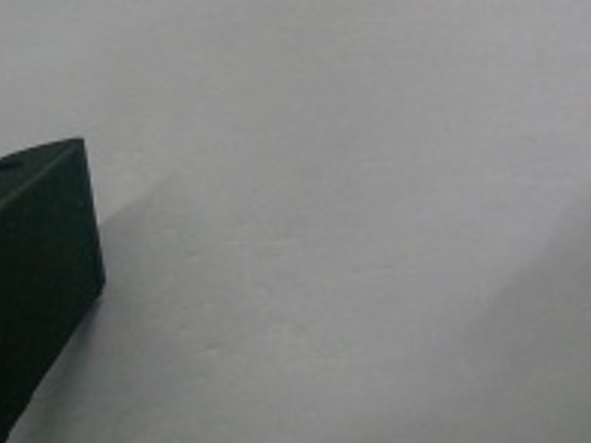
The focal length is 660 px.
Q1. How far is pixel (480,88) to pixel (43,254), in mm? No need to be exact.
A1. around 74 mm

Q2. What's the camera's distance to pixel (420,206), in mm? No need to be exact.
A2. around 104 mm

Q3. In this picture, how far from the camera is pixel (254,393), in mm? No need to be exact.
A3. around 95 mm

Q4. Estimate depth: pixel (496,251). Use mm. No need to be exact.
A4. around 100 mm

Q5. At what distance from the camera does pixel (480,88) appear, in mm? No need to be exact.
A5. around 111 mm

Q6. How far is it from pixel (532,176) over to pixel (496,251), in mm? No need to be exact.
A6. around 15 mm

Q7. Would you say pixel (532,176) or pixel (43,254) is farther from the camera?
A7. pixel (532,176)

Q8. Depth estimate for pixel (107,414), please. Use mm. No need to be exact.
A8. around 96 mm

